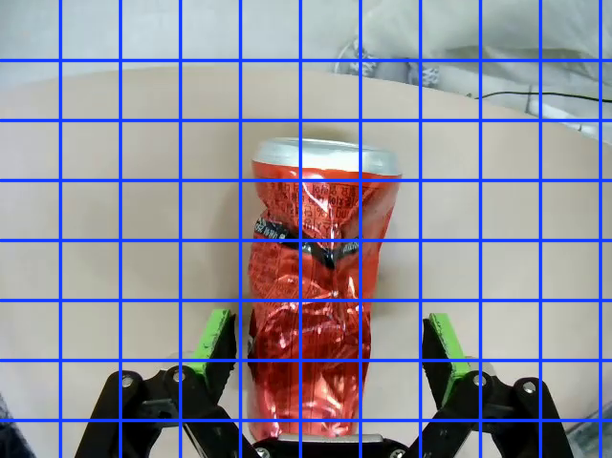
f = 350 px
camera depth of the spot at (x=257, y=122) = 5.4 in
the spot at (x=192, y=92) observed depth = 5.1 in
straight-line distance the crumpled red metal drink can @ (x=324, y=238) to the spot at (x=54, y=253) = 5.1 in
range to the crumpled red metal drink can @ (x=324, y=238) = 4.1 in
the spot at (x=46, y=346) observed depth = 5.7 in
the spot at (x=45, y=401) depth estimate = 6.0 in
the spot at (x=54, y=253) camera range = 5.3 in
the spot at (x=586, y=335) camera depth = 8.8 in
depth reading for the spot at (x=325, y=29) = 32.5 in
